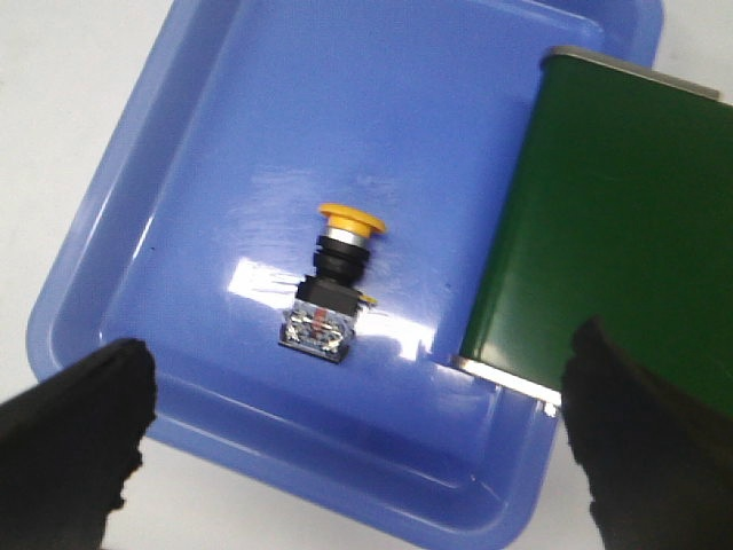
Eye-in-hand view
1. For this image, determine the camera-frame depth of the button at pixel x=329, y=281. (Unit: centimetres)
Maybe 27.9 centimetres.
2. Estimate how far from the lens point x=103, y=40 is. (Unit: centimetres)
Around 32.7 centimetres.
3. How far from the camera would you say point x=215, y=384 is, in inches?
Roughly 11.9 inches from the viewpoint.
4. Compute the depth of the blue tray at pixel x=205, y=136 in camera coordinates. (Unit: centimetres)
32.4 centimetres, roughly.
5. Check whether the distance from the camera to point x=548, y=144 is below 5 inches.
No.
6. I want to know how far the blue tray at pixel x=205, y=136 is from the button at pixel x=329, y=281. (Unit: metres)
Roughly 0.118 metres in a straight line.
